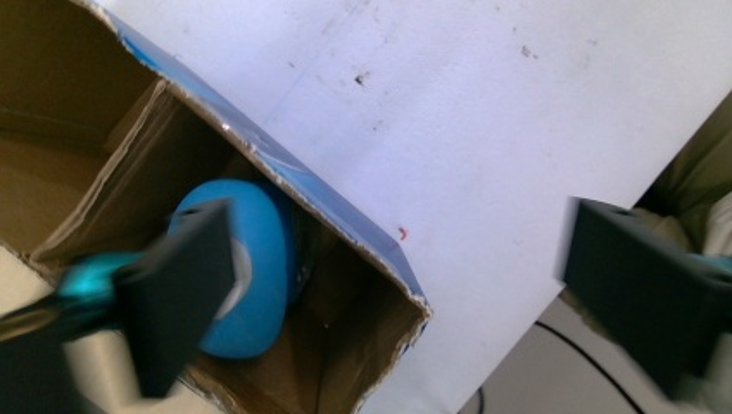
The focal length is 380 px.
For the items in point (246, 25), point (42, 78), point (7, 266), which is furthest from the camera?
point (7, 266)

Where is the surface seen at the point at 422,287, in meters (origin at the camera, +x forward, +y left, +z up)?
(0.334, -0.050, -0.071)

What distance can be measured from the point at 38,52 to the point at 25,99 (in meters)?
0.03

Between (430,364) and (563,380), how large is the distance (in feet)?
3.15

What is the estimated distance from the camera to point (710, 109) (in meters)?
0.33

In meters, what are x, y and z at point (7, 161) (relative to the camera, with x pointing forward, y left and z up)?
(0.203, 0.195, 0.025)

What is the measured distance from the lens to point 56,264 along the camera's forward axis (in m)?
0.16

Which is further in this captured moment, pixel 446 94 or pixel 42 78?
pixel 446 94

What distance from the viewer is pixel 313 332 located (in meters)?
0.31

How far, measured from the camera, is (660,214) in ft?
1.79

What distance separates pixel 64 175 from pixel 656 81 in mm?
459

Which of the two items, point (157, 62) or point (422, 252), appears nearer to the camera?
point (157, 62)

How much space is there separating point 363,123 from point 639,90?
0.796ft

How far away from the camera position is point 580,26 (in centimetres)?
31.8

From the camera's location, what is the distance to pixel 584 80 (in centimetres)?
32.2

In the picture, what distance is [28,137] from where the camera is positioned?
0.776 ft

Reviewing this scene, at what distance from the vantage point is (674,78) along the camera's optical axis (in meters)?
0.32

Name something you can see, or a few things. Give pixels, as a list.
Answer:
- blue bottle (259, 276)
- box (346, 228)
